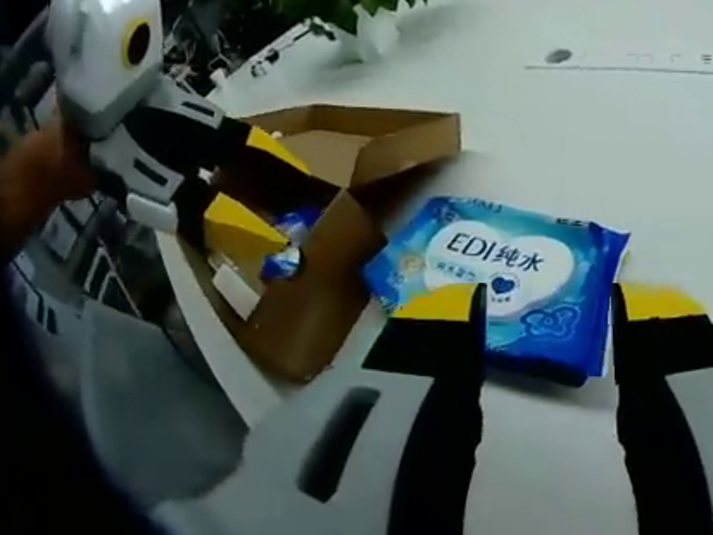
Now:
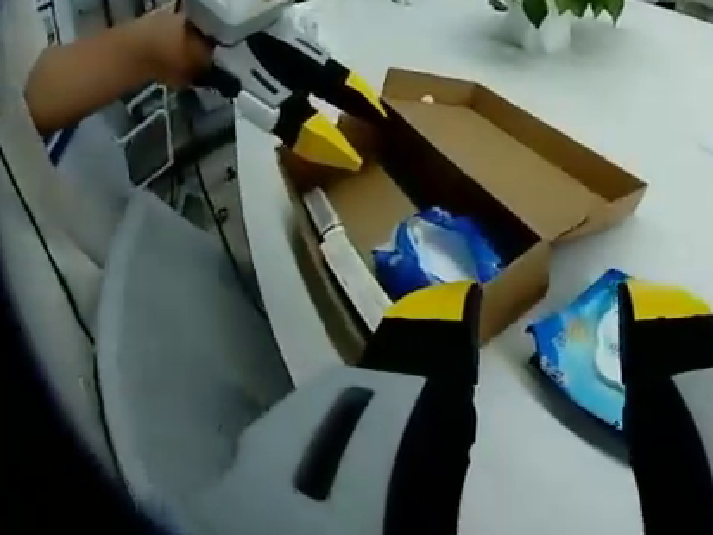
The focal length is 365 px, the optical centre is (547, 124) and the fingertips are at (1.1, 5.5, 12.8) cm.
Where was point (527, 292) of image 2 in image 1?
[361, 246]
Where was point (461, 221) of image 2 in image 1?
[305, 213]
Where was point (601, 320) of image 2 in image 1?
[428, 247]
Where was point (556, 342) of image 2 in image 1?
[392, 281]
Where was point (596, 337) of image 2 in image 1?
[424, 262]
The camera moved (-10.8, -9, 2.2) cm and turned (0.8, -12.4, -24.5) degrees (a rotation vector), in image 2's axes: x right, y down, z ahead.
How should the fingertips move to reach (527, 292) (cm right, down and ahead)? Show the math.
In image 1: (361, 246)
Lens distortion: too large to triangulate
Depth by eye ≈ 27.0 cm
Right of the camera ≈ -1.6 cm
Down from the camera ≈ 13.5 cm
From the fingertips = (right, down, depth) − fingertips = (-1.6, 13.5, 27.0) − (1.1, 5.5, 12.8) = (-2.7, 8.0, 14.2) cm
Between the fingers? no
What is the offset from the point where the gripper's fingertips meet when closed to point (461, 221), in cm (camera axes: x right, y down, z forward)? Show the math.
In image 1: (305, 213)
Lens distortion: too large to triangulate
Depth by eye ≈ 30.9 cm
Right of the camera ≈ -7.6 cm
Down from the camera ≈ 8.6 cm
From the fingertips = (right, down, depth) − fingertips = (-7.6, 8.6, 30.9) − (1.1, 5.5, 12.8) = (-8.7, 3.1, 18.1) cm
Between the fingers? no
